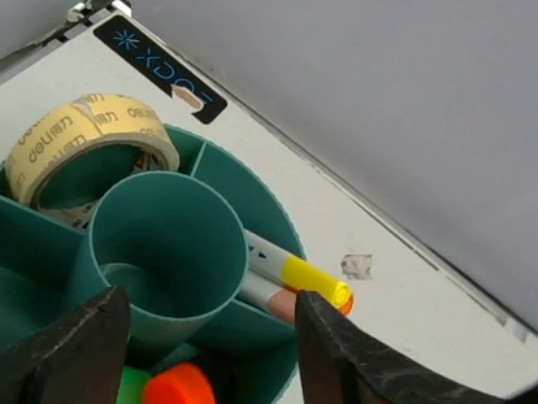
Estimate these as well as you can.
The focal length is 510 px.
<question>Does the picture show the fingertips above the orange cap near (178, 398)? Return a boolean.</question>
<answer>True.</answer>
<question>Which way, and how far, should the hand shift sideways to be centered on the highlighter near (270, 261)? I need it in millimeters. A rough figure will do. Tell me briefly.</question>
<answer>It comes to 24mm to the right.</answer>
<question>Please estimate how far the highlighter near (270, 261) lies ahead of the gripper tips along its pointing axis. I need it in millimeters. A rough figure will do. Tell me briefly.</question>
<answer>54mm forward.</answer>
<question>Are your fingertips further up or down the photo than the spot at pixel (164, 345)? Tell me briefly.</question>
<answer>The fingertips are further up in the photo.</answer>
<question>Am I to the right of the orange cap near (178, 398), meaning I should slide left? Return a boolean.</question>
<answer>True</answer>
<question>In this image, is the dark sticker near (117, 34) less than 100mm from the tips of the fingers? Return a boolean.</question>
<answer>False</answer>
